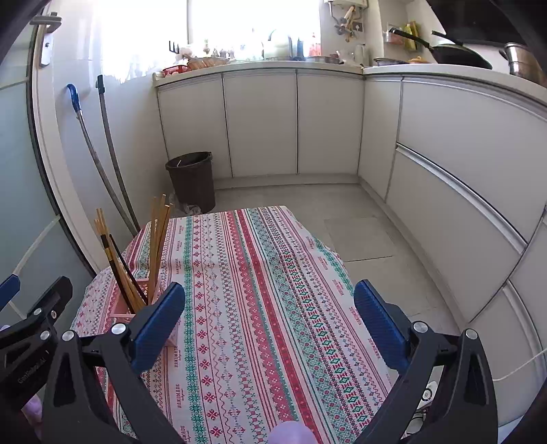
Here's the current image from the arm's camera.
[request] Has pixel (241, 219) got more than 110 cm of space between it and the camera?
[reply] no
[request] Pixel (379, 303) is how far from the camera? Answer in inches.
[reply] 3.1
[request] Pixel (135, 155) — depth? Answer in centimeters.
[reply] 80.8
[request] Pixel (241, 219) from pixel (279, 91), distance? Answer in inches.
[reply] 32.3
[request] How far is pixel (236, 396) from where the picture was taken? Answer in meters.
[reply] 0.222
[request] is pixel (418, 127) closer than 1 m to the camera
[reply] yes
